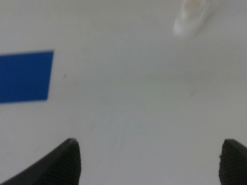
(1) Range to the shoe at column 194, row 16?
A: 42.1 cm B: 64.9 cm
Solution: A
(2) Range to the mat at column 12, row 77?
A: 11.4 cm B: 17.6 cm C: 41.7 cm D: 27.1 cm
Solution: C
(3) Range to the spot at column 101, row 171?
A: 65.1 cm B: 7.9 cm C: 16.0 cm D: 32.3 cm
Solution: D
